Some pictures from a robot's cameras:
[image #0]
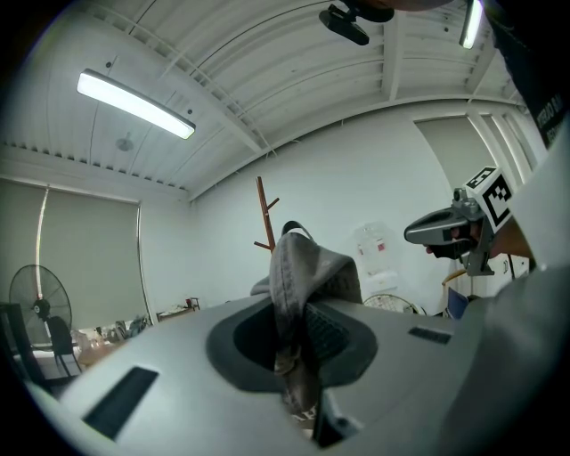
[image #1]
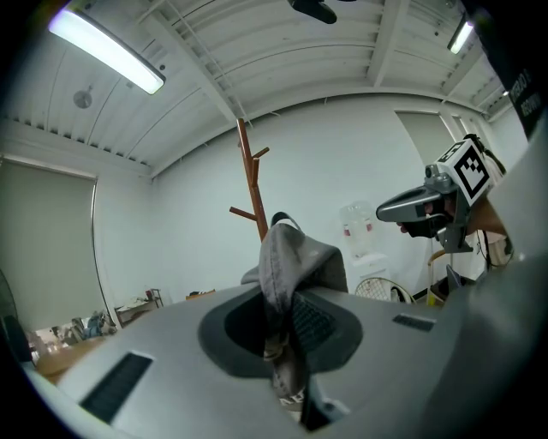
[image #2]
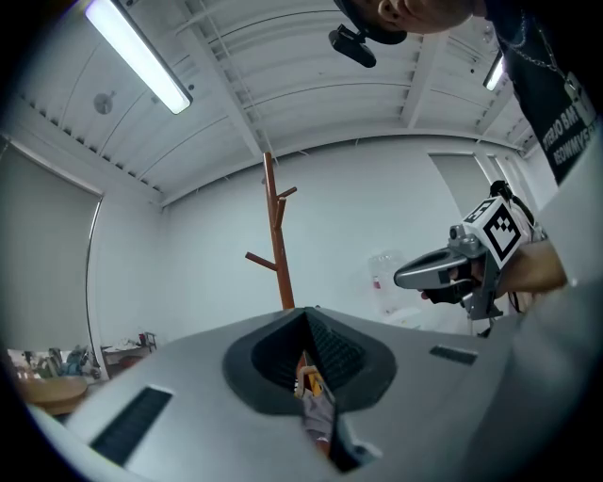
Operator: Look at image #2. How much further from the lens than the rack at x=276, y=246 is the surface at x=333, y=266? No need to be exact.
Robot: 88 centimeters.
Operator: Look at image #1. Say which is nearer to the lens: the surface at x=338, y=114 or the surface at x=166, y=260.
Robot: The surface at x=338, y=114.
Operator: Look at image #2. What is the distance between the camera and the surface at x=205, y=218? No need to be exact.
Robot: 166 centimeters.
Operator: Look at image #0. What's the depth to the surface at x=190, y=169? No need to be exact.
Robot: 189 centimeters.
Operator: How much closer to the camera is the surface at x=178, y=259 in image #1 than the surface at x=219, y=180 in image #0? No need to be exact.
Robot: 52 centimeters.
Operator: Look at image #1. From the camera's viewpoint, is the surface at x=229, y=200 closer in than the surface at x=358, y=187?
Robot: No.
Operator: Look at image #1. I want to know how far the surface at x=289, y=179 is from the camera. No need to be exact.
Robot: 138 centimeters.
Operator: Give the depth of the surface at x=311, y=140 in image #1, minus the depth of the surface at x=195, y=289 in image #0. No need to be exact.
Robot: -76 centimeters.
